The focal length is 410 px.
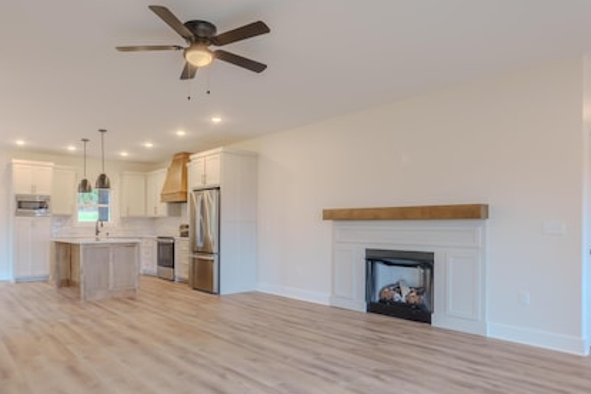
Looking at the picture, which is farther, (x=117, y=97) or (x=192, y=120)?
(x=192, y=120)

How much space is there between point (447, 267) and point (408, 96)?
2115 millimetres

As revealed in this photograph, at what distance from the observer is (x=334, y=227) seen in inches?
236

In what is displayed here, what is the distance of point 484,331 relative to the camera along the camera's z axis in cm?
445

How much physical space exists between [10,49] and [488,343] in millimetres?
5308

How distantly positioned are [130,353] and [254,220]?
3981 millimetres

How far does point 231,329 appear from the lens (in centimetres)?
445

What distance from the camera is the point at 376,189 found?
561 centimetres

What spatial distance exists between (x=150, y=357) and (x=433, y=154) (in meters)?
3.85

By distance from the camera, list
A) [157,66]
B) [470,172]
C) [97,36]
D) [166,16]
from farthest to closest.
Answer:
[470,172], [157,66], [97,36], [166,16]

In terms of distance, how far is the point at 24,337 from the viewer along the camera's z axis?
12.7 ft

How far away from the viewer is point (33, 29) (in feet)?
10.4

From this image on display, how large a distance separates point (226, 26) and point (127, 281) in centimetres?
458

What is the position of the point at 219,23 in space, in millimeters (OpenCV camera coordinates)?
(-613, -1347, 3244)

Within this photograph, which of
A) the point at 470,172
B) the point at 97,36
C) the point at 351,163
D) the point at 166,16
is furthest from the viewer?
the point at 351,163

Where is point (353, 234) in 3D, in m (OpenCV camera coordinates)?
(0.78, 0.55, 5.76)

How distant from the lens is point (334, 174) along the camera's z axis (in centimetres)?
612

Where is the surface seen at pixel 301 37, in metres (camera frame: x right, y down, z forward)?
(0.03, -1.33, 3.56)

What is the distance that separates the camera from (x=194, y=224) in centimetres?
724

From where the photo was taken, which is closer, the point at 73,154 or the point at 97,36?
the point at 97,36

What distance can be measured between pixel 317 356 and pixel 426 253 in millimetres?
2081

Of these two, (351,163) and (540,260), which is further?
(351,163)

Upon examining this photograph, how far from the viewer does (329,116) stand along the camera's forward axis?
20.1ft
